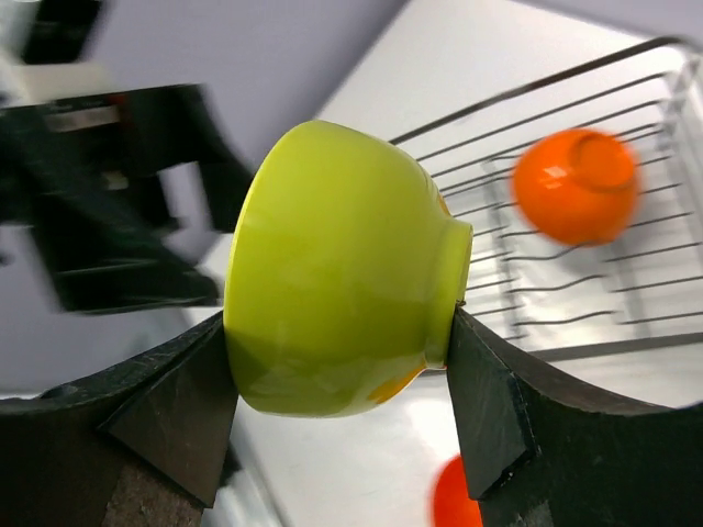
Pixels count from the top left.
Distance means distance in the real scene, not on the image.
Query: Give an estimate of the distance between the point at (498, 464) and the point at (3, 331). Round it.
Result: Looks like 88 cm.
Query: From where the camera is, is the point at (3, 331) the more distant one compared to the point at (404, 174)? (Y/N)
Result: Y
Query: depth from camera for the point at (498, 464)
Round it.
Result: It's 9 cm away.
